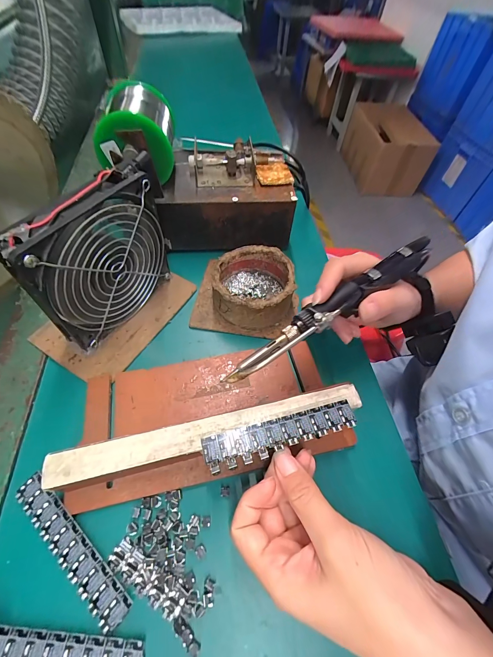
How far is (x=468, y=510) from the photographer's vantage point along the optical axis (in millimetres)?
202

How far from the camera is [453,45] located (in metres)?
1.552

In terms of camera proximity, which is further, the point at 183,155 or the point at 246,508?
the point at 183,155

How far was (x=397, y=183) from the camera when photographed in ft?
5.586

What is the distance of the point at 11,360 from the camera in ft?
0.851

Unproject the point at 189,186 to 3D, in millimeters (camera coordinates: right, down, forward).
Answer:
(-65, -159, 317)

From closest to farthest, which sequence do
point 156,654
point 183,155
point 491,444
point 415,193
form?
point 156,654
point 491,444
point 183,155
point 415,193

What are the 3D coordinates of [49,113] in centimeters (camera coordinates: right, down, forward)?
(-29.3, -32.0, 41.7)

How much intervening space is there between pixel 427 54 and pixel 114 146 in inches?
94.18

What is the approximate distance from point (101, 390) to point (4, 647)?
5.99 inches

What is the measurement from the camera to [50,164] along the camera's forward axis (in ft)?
0.907

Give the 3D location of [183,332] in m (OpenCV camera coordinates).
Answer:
(-0.065, 0.004, 0.288)

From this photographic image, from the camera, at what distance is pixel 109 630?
0.166 m

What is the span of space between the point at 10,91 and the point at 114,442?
0.510 m

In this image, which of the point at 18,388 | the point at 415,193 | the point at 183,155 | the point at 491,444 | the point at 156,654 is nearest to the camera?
the point at 156,654

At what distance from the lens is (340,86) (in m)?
1.890

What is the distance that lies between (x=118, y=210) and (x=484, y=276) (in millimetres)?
285

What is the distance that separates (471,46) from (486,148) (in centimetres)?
54.3

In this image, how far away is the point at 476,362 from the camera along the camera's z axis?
20.8cm

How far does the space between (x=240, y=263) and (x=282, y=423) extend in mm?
186

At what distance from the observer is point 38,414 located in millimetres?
237

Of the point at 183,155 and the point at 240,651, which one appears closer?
the point at 240,651

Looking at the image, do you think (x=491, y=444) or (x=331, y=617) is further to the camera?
(x=491, y=444)
